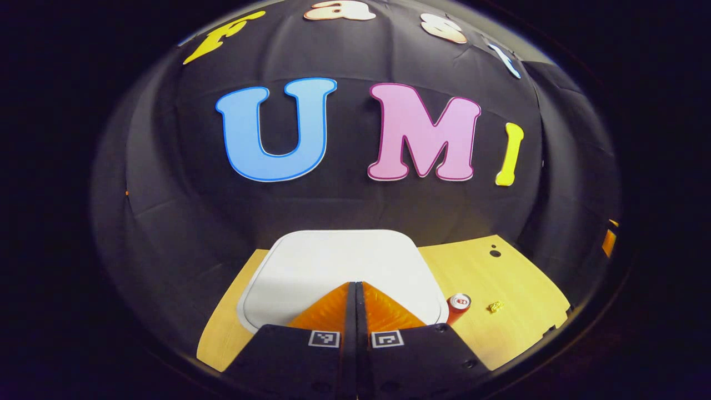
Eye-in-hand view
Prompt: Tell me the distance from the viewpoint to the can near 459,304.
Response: Approx. 28.5 cm

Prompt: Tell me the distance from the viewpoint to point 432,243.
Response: Approx. 66.7 cm

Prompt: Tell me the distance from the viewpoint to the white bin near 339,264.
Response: Approx. 21.2 cm

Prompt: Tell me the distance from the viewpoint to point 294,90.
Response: Approx. 33.2 cm

